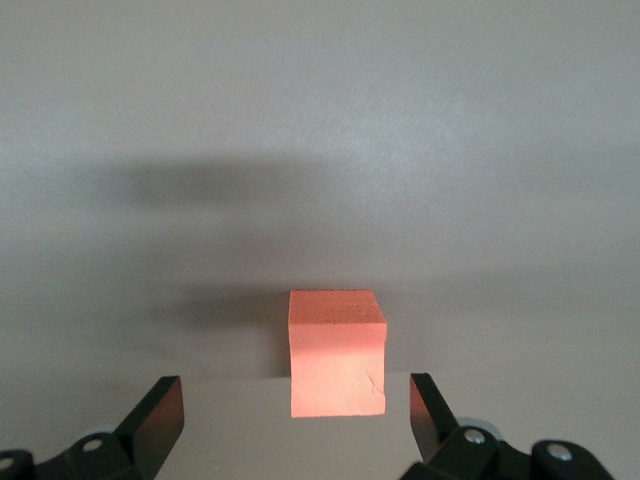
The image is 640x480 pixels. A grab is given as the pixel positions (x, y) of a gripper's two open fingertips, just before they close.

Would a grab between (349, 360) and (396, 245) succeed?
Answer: No

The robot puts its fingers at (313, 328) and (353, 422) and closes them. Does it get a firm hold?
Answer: No

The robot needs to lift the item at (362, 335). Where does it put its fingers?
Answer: [[275, 348], [391, 345]]

